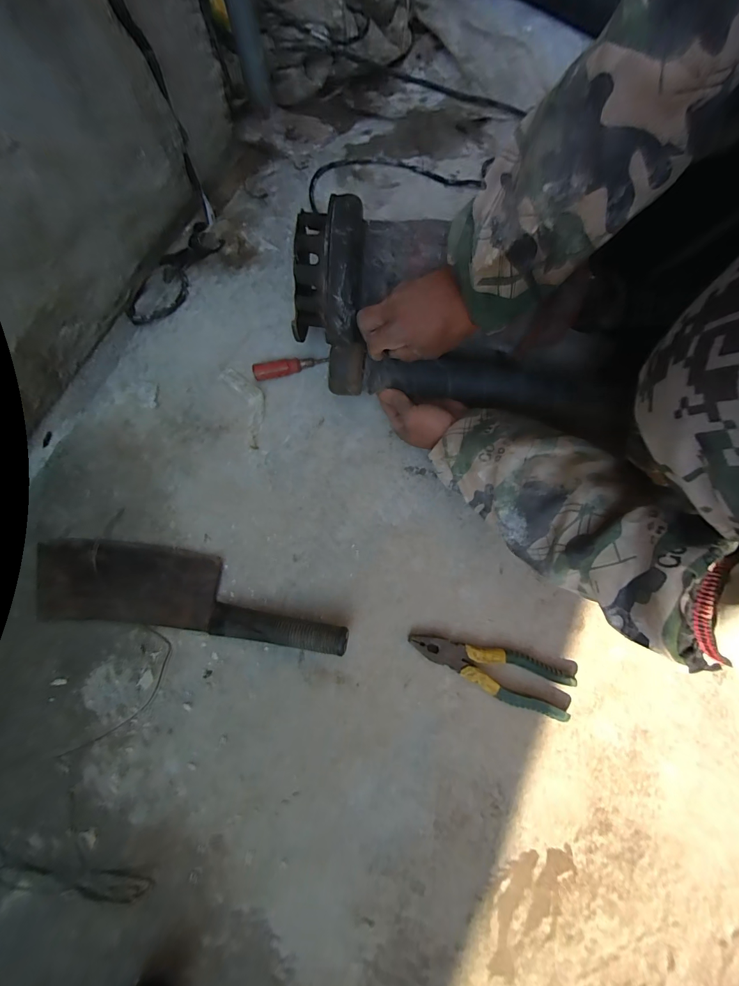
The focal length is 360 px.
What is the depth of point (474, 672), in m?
0.409
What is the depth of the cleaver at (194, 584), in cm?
43.0
